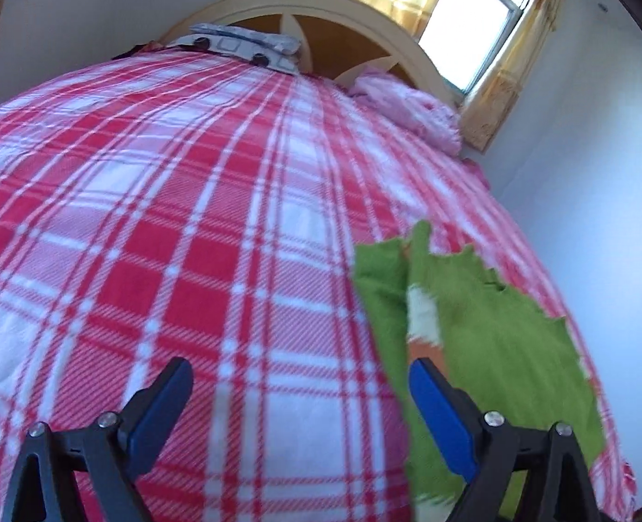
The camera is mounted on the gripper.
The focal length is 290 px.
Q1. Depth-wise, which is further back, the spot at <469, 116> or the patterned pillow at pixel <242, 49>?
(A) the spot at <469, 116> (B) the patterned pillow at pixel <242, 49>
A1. A

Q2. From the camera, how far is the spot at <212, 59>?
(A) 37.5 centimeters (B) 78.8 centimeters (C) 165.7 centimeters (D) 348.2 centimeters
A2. B

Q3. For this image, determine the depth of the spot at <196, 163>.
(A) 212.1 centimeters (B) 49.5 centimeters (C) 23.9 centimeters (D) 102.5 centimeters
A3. C

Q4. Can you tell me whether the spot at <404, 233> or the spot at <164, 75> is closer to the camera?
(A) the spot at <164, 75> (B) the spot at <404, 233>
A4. B

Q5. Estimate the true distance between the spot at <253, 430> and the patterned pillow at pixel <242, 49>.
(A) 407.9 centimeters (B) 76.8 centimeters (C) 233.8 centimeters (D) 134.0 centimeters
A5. D

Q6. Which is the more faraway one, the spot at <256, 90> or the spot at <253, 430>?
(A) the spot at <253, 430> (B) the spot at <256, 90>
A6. B

